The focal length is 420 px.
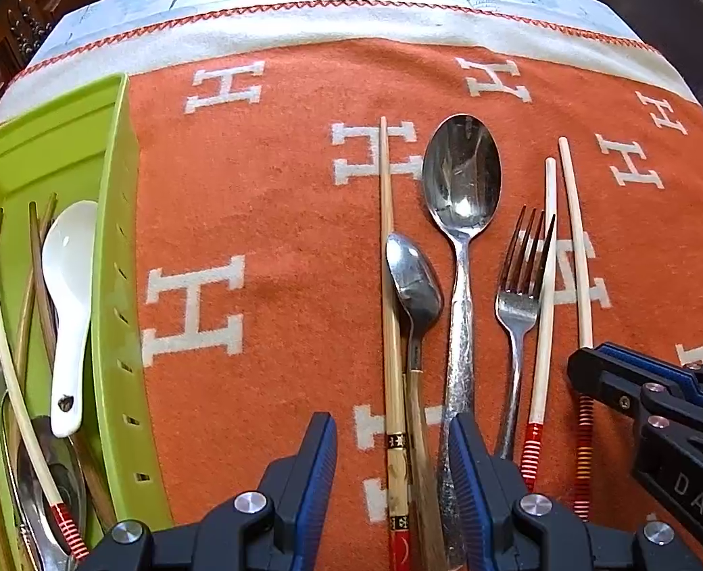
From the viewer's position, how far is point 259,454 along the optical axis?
5.71 inches

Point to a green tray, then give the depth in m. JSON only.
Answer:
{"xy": [125, 283], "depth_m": 0.157}

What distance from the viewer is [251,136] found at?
21.2 cm

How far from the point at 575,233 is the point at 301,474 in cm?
18.1

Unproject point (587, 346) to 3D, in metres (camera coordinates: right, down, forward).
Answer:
(0.107, 0.027, 0.166)

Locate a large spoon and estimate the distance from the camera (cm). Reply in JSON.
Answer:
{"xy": [462, 188], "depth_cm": 18.6}

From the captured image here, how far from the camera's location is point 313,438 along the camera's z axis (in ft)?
0.34

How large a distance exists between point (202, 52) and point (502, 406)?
0.29 meters

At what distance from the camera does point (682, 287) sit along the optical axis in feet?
0.61

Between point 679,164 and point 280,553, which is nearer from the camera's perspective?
point 280,553

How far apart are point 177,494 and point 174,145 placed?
0.18m

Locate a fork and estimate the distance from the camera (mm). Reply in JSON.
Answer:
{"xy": [520, 276], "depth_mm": 180}

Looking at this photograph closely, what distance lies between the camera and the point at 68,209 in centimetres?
17.3

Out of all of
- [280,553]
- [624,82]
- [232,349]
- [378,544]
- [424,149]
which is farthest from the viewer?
[624,82]

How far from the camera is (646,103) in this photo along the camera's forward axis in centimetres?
26.7

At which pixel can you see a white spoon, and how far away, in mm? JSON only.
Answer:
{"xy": [68, 268], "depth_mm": 159}

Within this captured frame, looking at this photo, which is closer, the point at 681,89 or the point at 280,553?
the point at 280,553

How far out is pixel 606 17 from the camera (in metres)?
0.36

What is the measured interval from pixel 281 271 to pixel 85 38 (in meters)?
0.34

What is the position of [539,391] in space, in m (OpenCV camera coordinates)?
(0.077, 0.043, 0.154)

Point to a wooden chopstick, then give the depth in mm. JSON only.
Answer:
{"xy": [390, 296], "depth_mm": 169}

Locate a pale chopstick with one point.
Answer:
(9, 363)

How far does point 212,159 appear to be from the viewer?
20.4 centimetres
